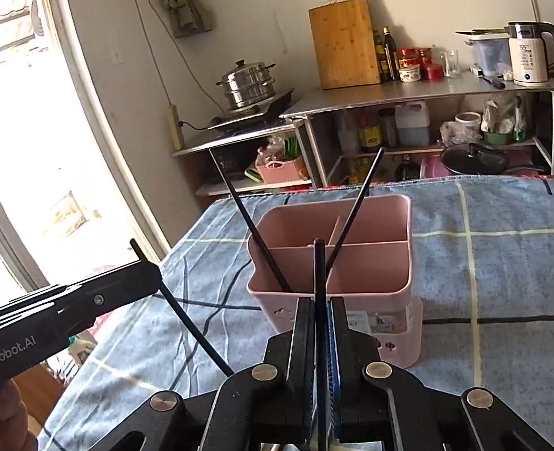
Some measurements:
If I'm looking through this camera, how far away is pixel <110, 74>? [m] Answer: 1.25 m.
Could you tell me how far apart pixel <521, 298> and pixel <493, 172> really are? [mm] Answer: 987 mm.
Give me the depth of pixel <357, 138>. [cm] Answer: 154 cm.
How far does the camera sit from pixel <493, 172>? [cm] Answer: 103 cm.
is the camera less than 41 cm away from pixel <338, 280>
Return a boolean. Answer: True
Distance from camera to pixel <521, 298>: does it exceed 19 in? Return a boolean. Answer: False
